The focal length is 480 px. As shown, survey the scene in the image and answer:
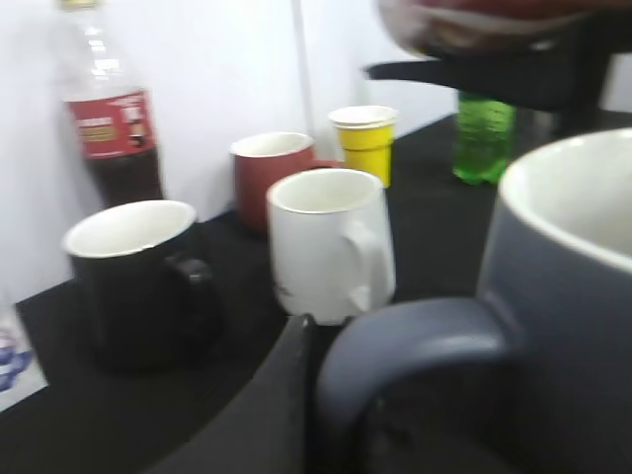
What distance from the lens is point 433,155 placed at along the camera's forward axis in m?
0.640

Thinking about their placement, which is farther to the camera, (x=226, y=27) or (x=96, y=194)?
(x=226, y=27)

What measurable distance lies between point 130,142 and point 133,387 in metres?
0.186

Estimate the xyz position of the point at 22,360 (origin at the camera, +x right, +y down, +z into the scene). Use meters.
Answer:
(-0.177, 0.085, 0.295)

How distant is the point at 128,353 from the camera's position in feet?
1.003

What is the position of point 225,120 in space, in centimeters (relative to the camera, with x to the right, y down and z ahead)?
(-9.8, -10.7, 52.6)

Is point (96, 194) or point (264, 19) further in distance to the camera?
point (264, 19)

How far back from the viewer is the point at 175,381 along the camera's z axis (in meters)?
0.300

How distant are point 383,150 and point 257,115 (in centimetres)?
15.0

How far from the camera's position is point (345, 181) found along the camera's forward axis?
37.1cm

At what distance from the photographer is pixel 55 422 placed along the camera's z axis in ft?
0.922

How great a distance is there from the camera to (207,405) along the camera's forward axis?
279mm

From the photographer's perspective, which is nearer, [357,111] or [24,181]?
[24,181]

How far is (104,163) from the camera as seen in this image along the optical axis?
0.383m

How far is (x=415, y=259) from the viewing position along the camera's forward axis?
40.4 cm

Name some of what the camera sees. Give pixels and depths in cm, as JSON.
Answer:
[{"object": "white mug", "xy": [332, 242], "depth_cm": 31.2}]

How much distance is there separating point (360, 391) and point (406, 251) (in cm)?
34.7

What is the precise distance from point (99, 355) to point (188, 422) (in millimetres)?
92
